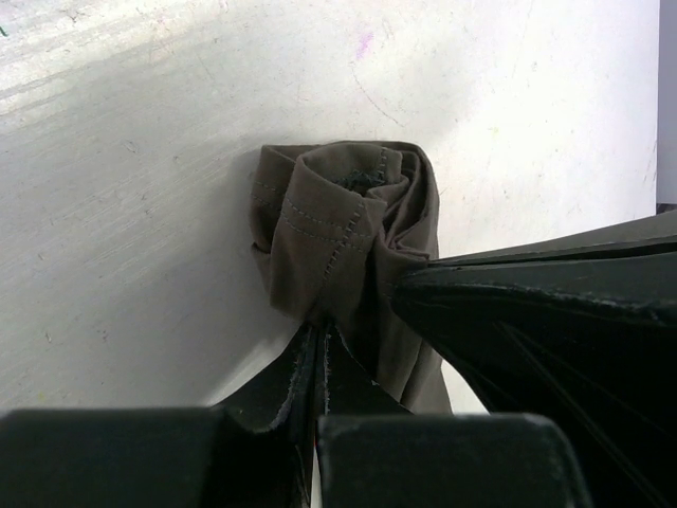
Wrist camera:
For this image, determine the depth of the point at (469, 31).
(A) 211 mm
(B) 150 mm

(A)

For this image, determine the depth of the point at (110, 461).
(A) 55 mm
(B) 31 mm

(B)

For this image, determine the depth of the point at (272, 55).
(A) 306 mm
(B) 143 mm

(B)

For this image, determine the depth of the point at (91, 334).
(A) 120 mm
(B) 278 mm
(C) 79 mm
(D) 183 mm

(A)

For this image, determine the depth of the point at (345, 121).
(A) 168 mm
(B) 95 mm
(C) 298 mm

(A)

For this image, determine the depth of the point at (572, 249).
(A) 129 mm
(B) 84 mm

(B)

